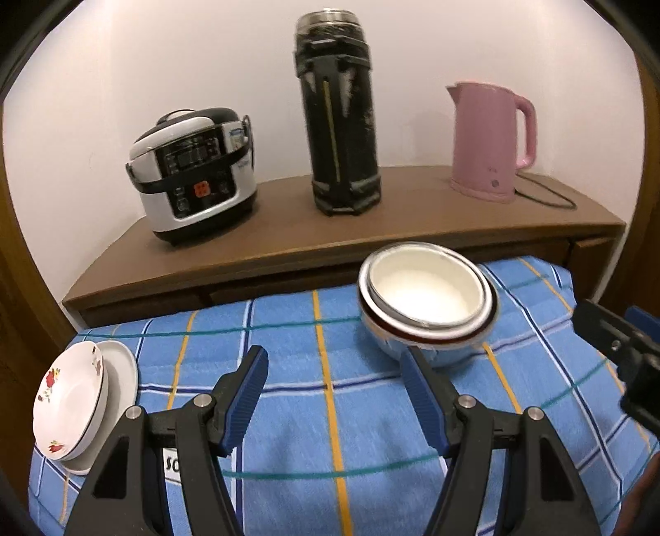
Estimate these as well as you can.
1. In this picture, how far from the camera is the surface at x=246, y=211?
roughly 44 centimeters
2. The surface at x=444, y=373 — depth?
roughly 20 centimeters
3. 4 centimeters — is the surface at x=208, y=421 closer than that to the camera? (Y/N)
N
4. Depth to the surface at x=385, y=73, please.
roughly 47 centimeters
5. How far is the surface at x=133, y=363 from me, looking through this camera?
roughly 22 centimeters
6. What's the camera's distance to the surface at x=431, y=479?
roughly 13 centimeters
